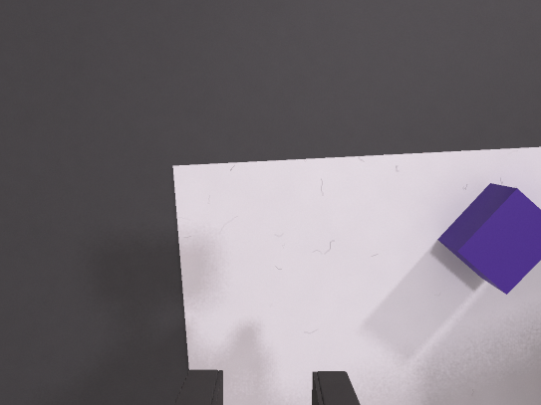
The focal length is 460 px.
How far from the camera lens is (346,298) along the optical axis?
26.2 cm

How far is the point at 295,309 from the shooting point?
0.862 feet

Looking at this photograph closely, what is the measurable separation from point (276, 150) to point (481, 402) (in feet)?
0.625

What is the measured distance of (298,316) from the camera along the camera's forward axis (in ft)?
0.864

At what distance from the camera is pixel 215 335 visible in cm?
26.5

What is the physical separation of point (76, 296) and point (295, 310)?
127mm

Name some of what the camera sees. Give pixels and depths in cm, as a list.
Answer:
- block (502, 236): 22.8 cm

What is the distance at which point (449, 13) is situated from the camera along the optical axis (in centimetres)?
24.2

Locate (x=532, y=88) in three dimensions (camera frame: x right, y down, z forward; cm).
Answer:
(14.0, -6.1, 24.7)

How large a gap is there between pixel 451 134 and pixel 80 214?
21.1cm

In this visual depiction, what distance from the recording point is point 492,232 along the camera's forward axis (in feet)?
0.747

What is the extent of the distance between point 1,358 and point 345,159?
0.762 feet

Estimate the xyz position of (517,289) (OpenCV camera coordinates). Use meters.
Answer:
(0.140, 0.049, 0.260)

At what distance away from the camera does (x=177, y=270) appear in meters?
0.261

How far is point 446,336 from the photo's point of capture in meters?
0.264
